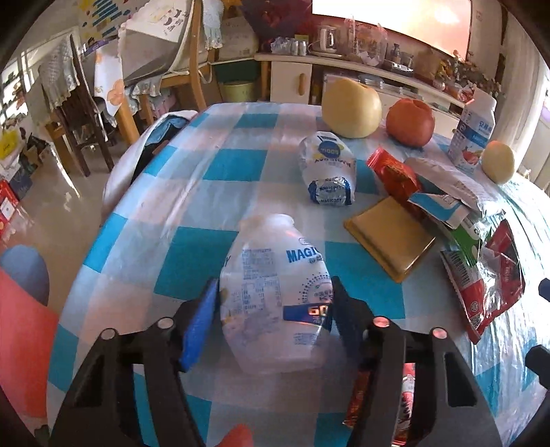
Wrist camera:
Prompt: What depth would a depth sensor at the camera report for pixel [373, 115]? [m] Digits only.
Response: 0.206

Prompt: Pixel [266, 361] vs pixel [168, 205], which is nearer the lens?
Response: pixel [266, 361]

Prompt: Which one's further back, pixel [283, 363] or pixel [434, 249]?
Response: pixel [434, 249]

Prompt: is pixel [217, 219] further away than 0.09 m from cam
True or false?
Response: True

Prompt: Pixel [285, 390]: more than 0.05 m from the lens or not? True or false?
Response: True

